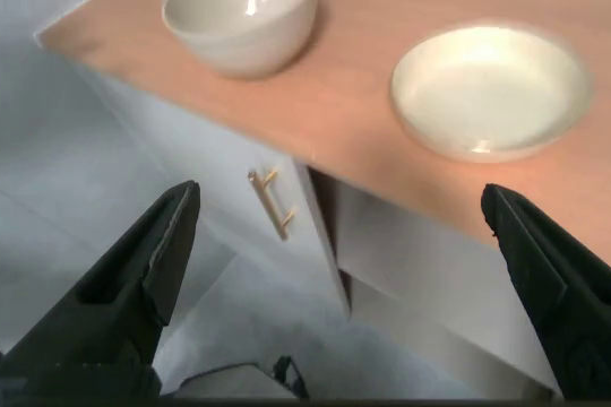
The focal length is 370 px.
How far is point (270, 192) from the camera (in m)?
0.466
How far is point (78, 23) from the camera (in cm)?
47.4
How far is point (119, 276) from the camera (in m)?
0.085
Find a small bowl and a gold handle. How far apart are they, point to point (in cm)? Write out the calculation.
Small bowl: pixel (492, 85), depth ≈ 31.8 cm
Gold handle: pixel (258, 182), depth ≈ 40.5 cm
Offset across the image ≈ 23.0 cm
Depth offset = 40.5 − 31.8 = 8.7 cm
Straight-line distance = √(offset across the image² + depth offset²) = √(23.0² + 8.7²) = 24.6 cm
